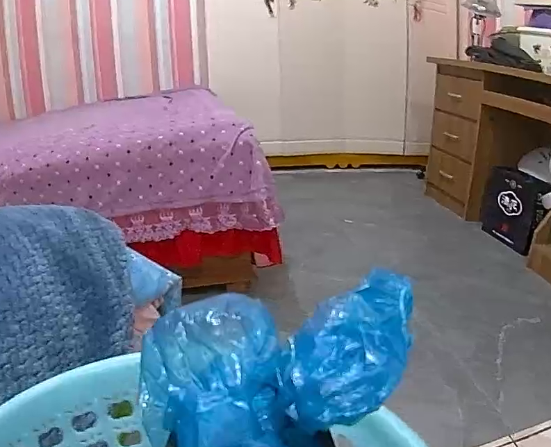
From the lens, the crumpled blue plastic bag at (266, 389) is about ten centimetres away.
The spot at (319, 164) lies at roughly two hundred fifty-eight centimetres from the camera.
From the spot at (64, 178) to the crumpled blue plastic bag at (266, 389) it is one hundred one centimetres.
The distance from the camera to the spot at (37, 253) is thirty-seven centimetres.
Weighing the spot at (64, 178) against the spot at (349, 132) for camera distance, the nearer is the spot at (64, 178).
In this image, the depth of the spot at (354, 405) is roughly eight centimetres.
For the spot at (236, 39) versus the spot at (524, 177), closer to the camera is the spot at (524, 177).
